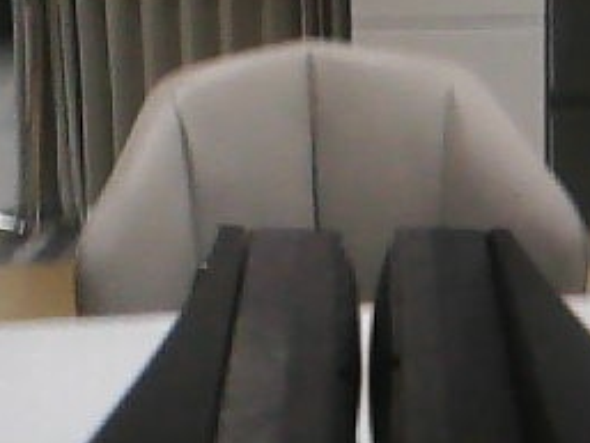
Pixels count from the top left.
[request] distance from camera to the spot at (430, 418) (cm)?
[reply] About 9.0 centimeters
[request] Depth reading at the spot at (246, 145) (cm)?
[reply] About 116.3 centimeters
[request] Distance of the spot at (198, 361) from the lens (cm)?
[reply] About 9.2 centimeters
